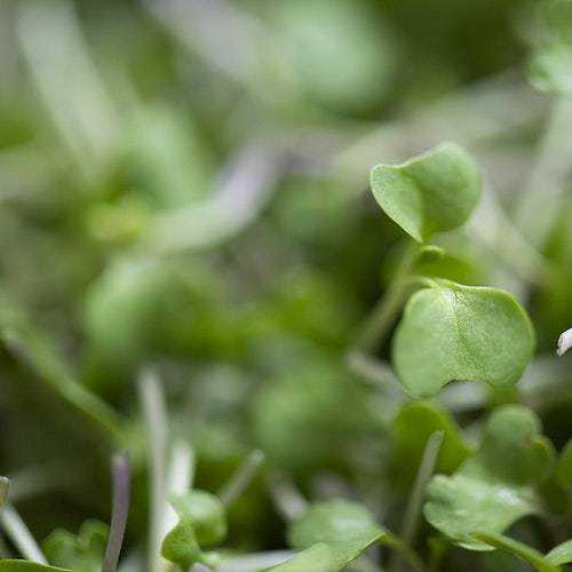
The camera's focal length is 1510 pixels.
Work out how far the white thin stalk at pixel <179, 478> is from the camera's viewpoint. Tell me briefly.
I'd estimate 5.3 inches.

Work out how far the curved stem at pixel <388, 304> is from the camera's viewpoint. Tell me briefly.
I'd estimate 5.1 inches.

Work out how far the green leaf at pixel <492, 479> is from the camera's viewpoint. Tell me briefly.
I'd estimate 4.8 inches.

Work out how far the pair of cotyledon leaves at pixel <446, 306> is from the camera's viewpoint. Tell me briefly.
I'd estimate 4.6 inches.

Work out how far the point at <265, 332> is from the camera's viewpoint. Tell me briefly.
I'd estimate 5.9 inches.

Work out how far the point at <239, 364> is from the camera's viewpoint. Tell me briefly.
I'd estimate 6.0 inches.

